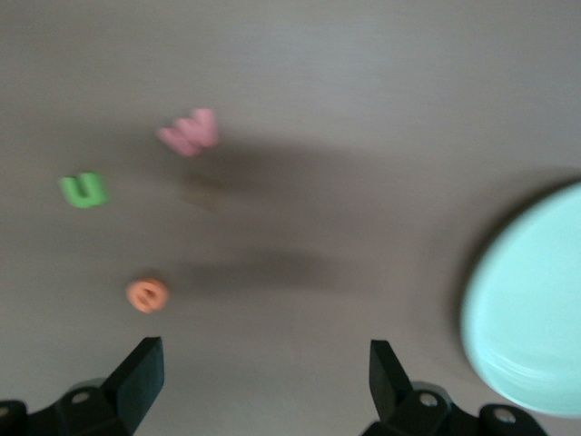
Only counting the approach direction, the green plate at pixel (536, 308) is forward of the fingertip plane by 0.110 meters.
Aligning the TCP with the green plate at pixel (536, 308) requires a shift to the right.
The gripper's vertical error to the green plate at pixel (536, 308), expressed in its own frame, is 0.024 meters down.
